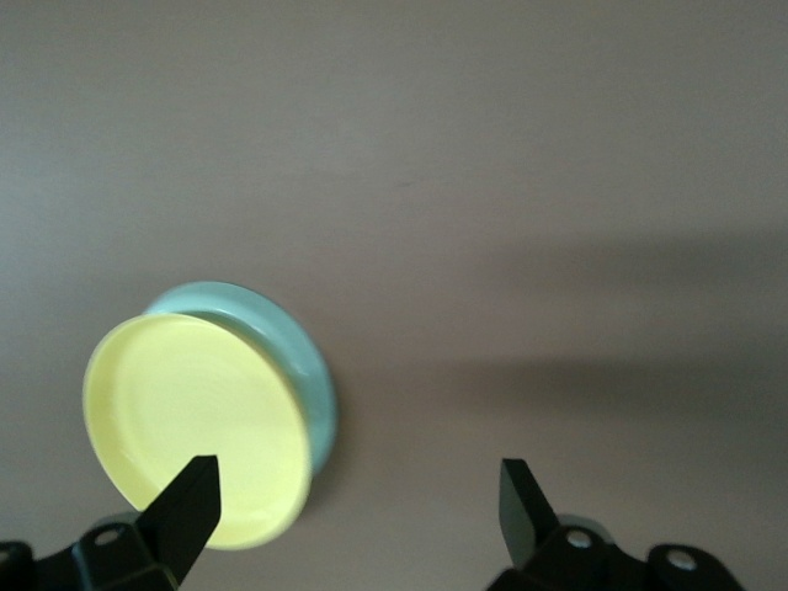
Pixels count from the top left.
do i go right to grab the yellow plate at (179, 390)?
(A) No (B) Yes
(A)
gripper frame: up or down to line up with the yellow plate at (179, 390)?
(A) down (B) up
(A)
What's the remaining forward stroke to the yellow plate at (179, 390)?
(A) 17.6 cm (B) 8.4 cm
(A)
